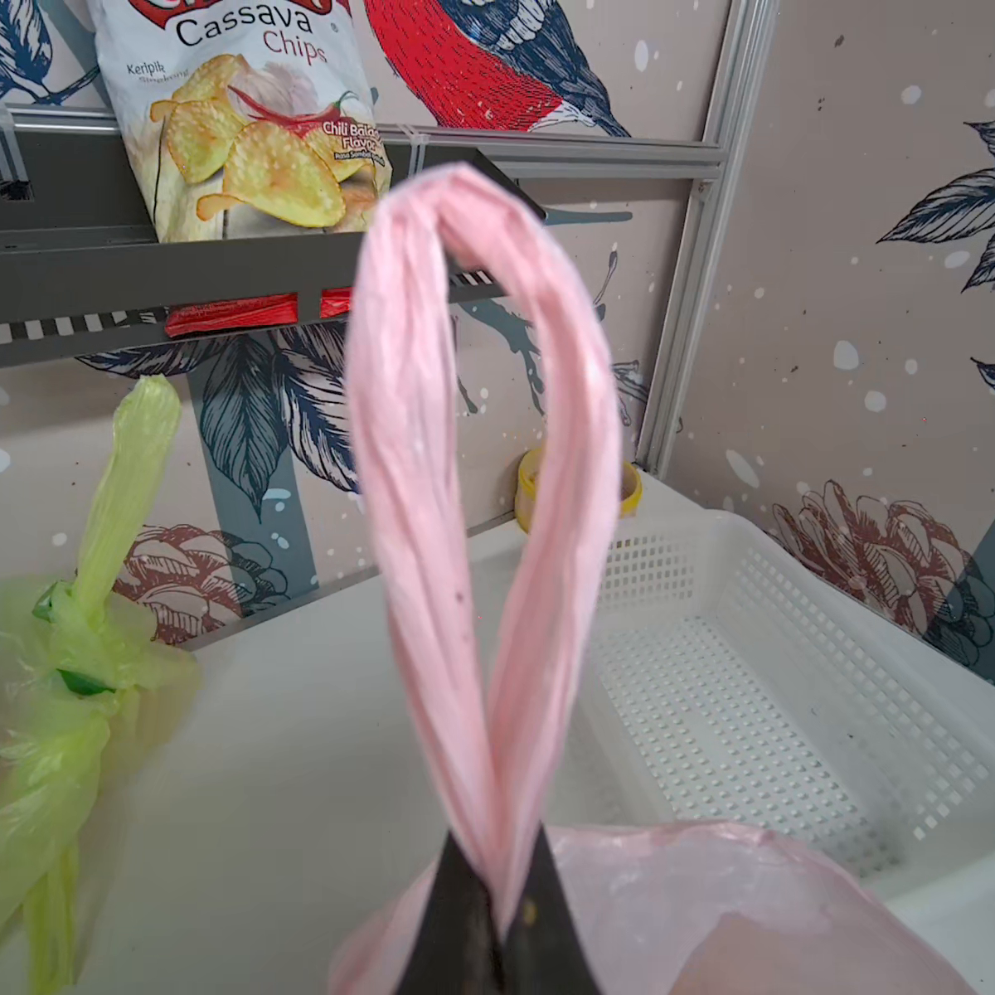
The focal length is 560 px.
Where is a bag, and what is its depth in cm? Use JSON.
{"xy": [236, 84], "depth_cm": 33.5}
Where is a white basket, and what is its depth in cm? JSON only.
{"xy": [750, 716], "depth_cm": 52.2}
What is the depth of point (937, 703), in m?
0.422
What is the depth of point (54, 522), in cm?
48.7
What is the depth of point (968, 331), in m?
0.579
